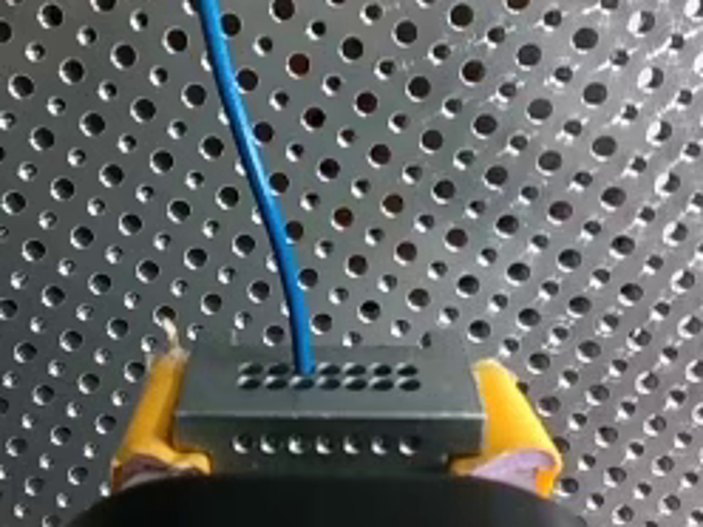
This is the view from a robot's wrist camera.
**Question:** From where this photo was taken, how far away is the surface at (301, 26) (centimetres)?
**Answer:** 30.4

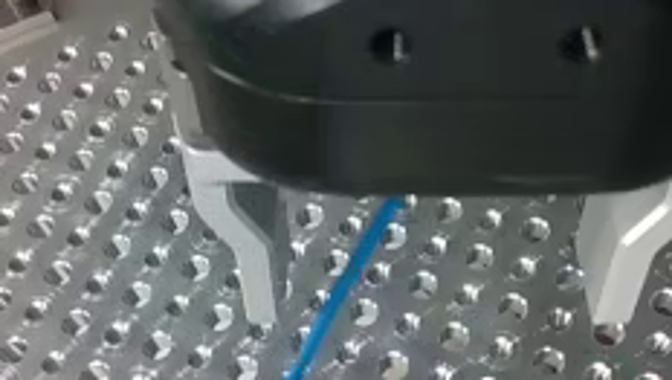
**Question:** From where this photo was taken, how far away is the surface at (632, 332) (centimetres)?
**Answer:** 25.0

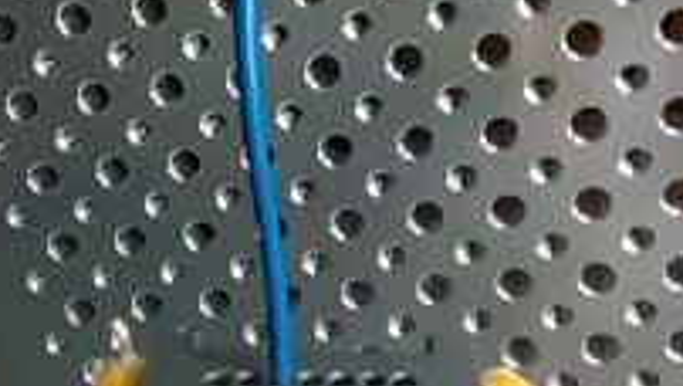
**Question:** From where this photo was taken, how far away is the surface at (136, 140) (centimetres)?
**Answer:** 26.2

